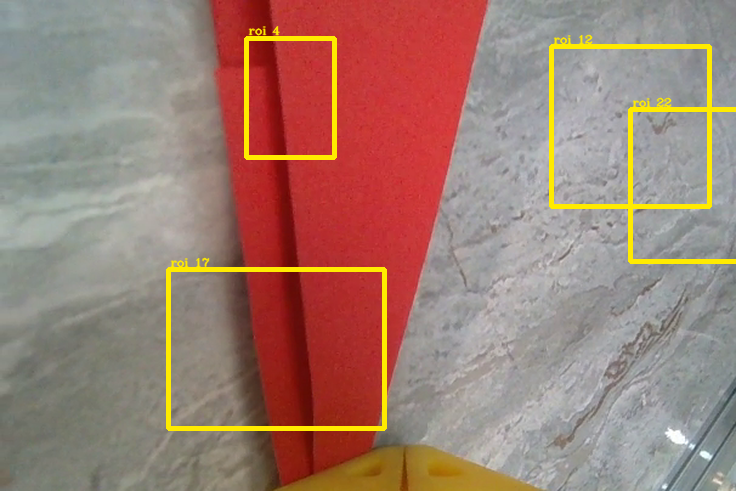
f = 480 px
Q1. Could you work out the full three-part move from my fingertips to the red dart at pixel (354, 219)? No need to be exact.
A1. 1 cm left, then 5 cm up, then 0 cm back.

